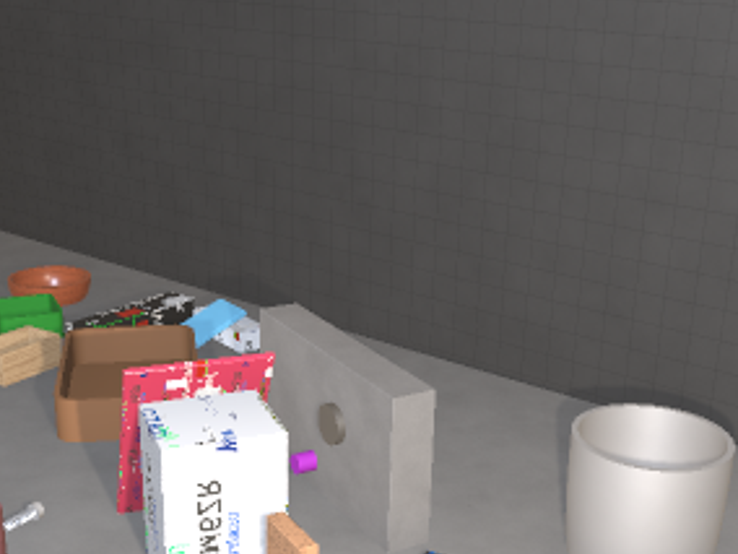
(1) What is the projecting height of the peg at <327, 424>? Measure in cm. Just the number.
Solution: 0.6
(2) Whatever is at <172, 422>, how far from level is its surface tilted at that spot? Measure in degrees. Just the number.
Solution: 0
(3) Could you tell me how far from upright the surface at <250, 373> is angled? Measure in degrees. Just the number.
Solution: 26
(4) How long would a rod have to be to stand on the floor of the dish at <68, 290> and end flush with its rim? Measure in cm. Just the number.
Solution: 2.3
